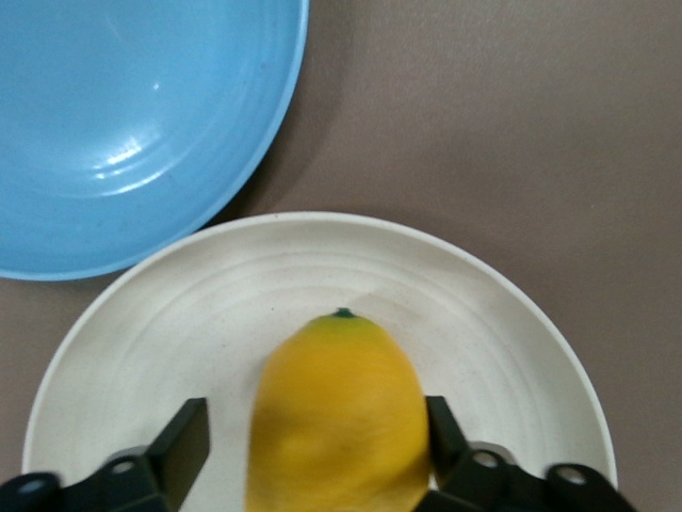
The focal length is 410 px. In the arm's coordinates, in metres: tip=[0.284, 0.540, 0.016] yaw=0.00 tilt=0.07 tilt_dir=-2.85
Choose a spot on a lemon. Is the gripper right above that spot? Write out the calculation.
Lemon: pixel (339, 417)
Spot straight below the gripper: (316, 407)
Offset right in the image ≈ 0.012 m
Offset up in the image ≈ 0.017 m (measured parallel to the ground, though from here the point appears below the landing spot)
Image right, in the arm's axes = (cos(yaw), sin(yaw)) = (cos(0.00), sin(0.00)) = (1.000, 0.000)
Image up, in the arm's axes = (-sin(yaw), cos(yaw)) = (0.000, 1.000)
Move = offset right × image right + offset up × image up = 0.012 × (1.000, 0.000) + 0.017 × (0.000, 1.000) = (0.012, 0.017) m
New position = tip + move = (0.284, 0.540) + (0.012, 0.017) = (0.296, 0.557) m
Length of the move = √(0.012² + 0.017²) = 0.021 m
Lined up (within 0.02 m)? 0.021 ≥ 0.02, so no
